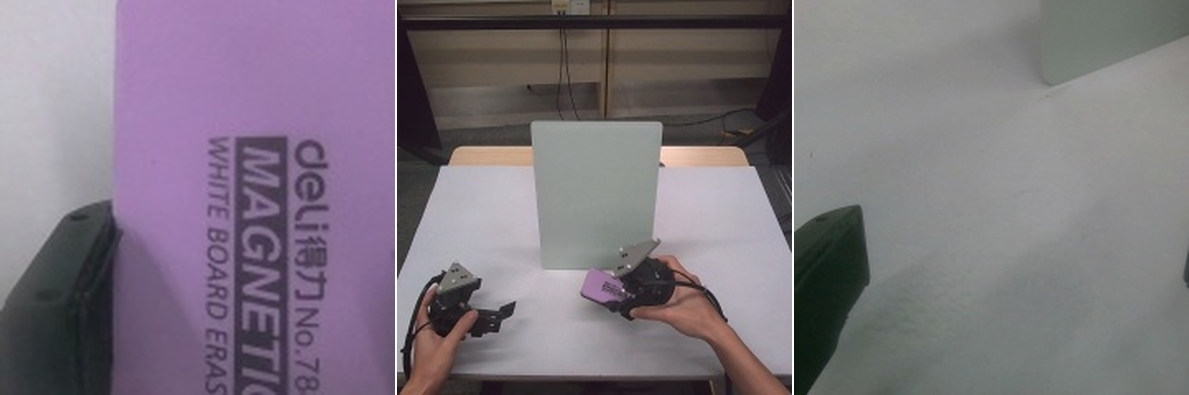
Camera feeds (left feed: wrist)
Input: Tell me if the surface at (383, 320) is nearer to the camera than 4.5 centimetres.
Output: no
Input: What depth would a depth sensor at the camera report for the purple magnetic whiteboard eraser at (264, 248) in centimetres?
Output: 7.8
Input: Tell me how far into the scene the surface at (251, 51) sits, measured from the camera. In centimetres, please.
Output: 8.2
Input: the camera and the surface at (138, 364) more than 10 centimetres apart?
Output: no
